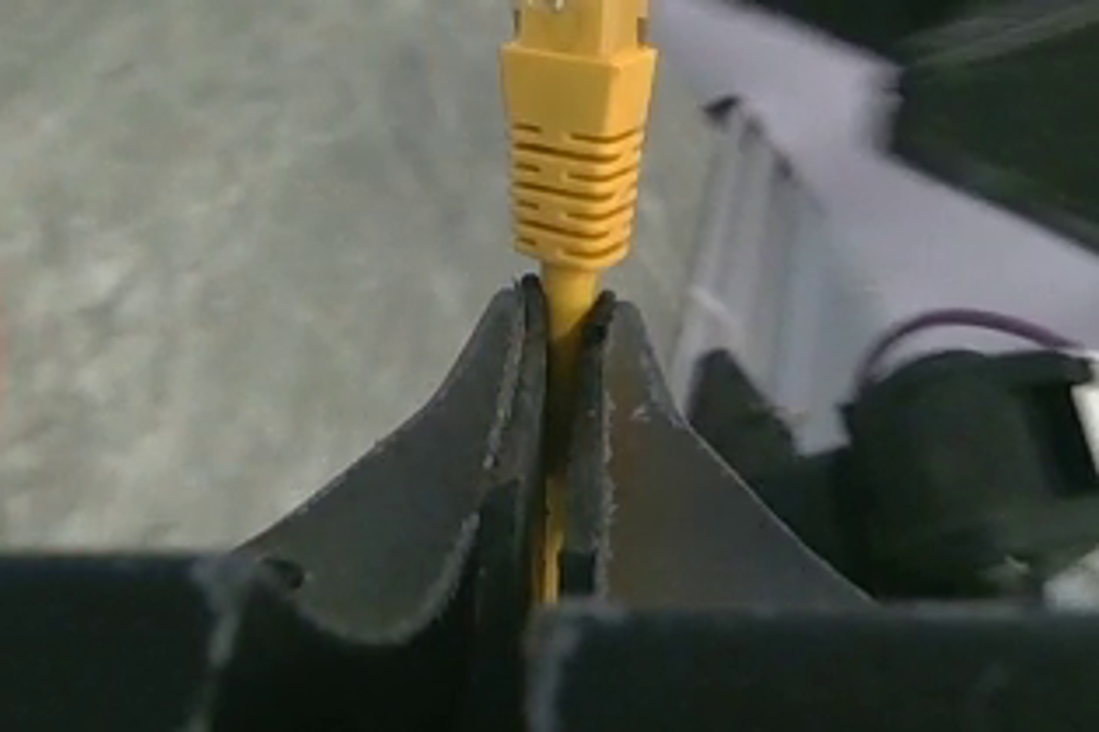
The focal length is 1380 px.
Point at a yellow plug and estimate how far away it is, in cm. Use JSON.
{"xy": [579, 57], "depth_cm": 12.8}
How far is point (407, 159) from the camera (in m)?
0.474
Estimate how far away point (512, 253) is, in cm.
50.5
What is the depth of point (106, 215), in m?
0.355
